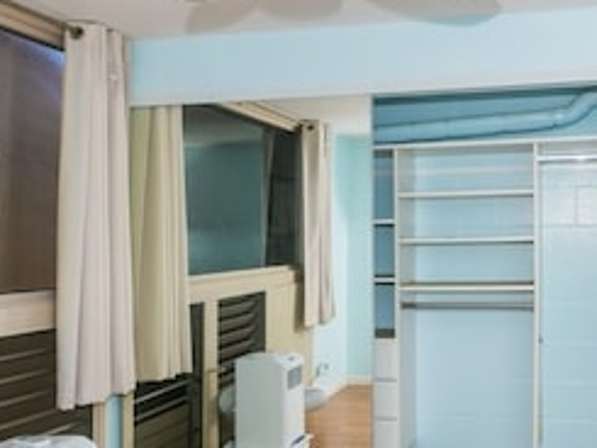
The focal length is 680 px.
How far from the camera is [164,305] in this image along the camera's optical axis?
3524 millimetres

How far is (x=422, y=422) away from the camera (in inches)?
147

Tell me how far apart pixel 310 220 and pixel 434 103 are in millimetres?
936

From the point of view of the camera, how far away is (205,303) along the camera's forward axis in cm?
380

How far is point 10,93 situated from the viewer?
310 centimetres

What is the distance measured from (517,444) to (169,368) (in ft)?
6.07

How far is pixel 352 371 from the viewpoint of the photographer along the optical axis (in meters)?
3.88

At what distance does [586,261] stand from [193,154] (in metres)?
2.13

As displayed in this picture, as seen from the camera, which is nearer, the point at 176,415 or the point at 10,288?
the point at 10,288

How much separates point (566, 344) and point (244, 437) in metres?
1.80

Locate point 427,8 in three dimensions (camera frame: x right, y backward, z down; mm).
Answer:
(535, -2728, -877)

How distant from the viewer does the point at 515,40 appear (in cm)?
275

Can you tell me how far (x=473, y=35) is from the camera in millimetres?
2811

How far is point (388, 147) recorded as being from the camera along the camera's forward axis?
11.7 ft

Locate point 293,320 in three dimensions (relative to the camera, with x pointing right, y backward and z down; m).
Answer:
(0.00, -3.92, 0.54)

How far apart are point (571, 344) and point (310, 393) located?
150 centimetres

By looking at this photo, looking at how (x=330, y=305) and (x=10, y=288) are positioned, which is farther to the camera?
(x=330, y=305)

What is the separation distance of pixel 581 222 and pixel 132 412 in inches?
95.4

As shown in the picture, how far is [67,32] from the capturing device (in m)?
3.16

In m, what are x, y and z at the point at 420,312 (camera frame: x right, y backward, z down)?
(0.69, -3.74, 0.50)
